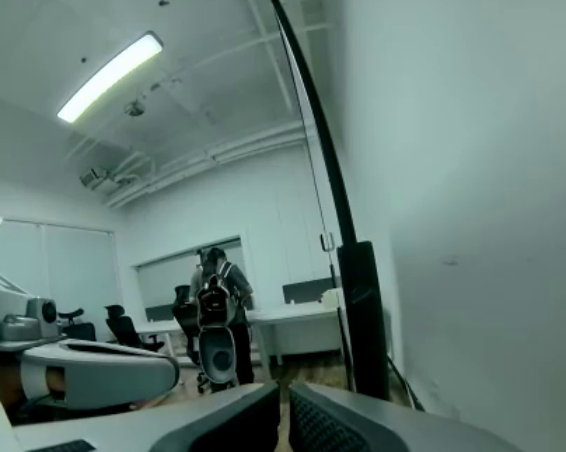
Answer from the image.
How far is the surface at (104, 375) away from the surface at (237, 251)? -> 2.77 m.
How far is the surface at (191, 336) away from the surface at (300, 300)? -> 1.32 m.
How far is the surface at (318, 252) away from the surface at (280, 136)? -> 1.57 m.
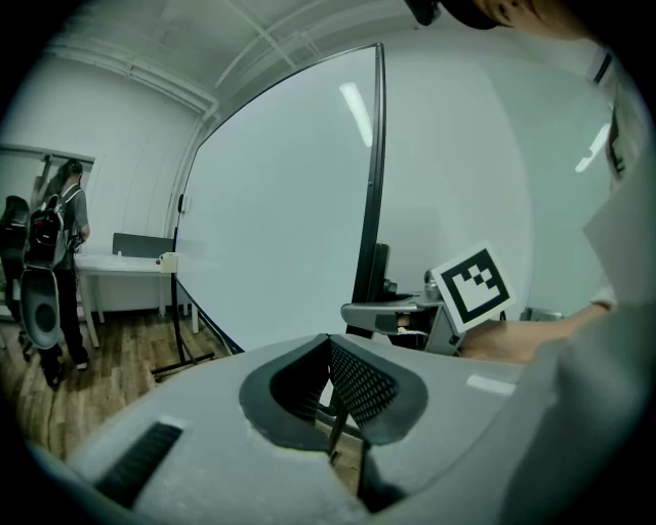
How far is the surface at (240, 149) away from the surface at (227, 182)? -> 0.12 m.
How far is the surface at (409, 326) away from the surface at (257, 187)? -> 0.42 m.
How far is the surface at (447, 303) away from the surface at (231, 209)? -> 0.53 m.
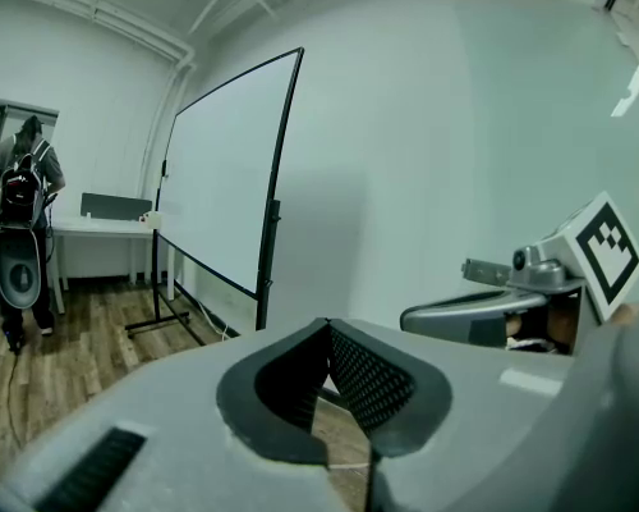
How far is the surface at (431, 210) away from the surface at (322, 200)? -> 0.55 m.
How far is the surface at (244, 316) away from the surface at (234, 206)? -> 1.06 m.
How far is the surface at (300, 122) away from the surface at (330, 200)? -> 0.58 m.
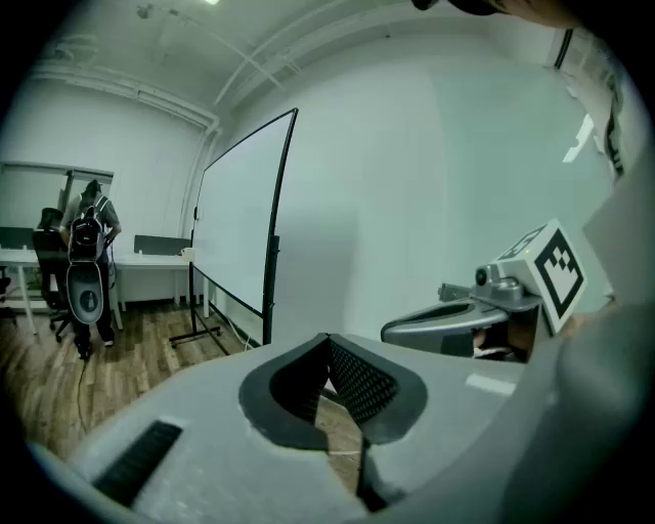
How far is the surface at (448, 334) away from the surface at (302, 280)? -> 1.03 m.
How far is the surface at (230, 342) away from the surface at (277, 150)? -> 1.81 m.
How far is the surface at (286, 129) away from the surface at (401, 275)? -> 0.89 m.
